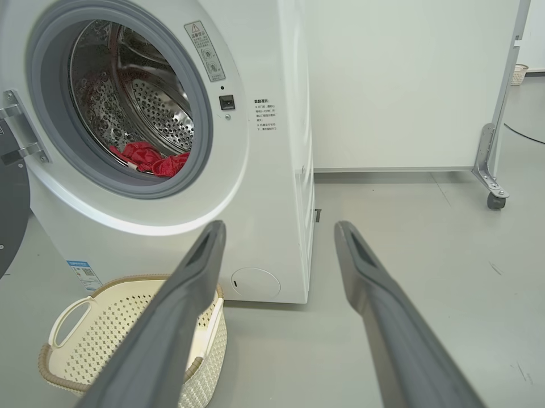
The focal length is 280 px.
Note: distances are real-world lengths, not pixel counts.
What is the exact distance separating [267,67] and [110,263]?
0.548 m

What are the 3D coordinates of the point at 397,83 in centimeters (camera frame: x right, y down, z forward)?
(38.7, -37.6, 89.5)

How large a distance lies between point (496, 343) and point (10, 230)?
3.042 ft

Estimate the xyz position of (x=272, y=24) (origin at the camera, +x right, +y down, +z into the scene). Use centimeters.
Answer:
(0.0, -22.1, 35.7)

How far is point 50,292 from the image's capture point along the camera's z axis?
0.780 metres

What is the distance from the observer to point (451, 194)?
1.005 meters

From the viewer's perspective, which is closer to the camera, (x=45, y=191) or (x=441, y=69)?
(x=45, y=191)

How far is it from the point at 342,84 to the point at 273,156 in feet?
2.014

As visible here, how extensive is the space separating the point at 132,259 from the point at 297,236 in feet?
1.246

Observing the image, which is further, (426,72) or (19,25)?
(426,72)

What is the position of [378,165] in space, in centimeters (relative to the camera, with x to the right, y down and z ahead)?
(39.2, -14.3, 105.8)

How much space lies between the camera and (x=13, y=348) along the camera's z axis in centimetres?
61.8

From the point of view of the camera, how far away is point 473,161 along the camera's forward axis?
98.5cm

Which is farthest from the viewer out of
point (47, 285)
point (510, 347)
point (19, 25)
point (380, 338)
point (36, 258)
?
point (36, 258)

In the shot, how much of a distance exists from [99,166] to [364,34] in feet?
2.599

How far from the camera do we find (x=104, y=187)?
1.812ft

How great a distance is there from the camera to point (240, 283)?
0.609m

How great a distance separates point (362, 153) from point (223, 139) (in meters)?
0.715

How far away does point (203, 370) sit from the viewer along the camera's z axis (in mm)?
417

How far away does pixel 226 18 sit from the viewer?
0.360 metres

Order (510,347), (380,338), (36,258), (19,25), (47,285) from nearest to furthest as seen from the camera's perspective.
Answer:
(380,338), (19,25), (510,347), (47,285), (36,258)

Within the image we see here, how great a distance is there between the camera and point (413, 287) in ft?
2.183

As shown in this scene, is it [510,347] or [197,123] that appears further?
[510,347]
